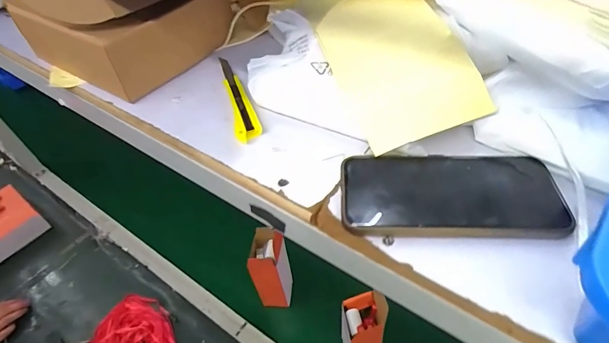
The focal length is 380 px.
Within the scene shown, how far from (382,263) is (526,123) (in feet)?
0.554

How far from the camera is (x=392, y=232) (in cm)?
27.1

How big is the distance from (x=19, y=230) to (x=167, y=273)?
0.413 meters

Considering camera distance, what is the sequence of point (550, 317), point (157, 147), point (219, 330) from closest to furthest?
point (550, 317) < point (157, 147) < point (219, 330)

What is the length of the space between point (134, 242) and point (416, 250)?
860 millimetres

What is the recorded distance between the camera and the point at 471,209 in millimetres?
276

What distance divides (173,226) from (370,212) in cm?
85.5

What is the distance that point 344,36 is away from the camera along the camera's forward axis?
0.390 metres

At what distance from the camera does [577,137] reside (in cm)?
30.0

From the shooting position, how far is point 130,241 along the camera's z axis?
3.126 ft

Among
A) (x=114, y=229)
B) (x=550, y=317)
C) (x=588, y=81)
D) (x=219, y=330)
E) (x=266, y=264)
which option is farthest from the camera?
(x=114, y=229)

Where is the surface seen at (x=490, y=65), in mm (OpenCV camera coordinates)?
(165, -94, 336)

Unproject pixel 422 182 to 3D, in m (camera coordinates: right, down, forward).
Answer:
(0.094, 0.008, 0.302)

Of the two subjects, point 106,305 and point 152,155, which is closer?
point 152,155

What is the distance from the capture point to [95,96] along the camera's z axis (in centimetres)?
43.5

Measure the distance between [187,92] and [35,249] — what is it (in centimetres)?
83.0

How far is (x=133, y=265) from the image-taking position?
34.87 inches

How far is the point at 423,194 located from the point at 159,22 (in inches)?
12.35

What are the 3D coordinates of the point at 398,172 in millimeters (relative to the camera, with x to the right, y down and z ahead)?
(77, 1, 311)

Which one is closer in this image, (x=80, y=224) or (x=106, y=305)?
(x=106, y=305)

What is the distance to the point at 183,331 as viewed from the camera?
31.17 inches

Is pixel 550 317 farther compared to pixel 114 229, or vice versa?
pixel 114 229

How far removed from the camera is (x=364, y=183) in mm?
301
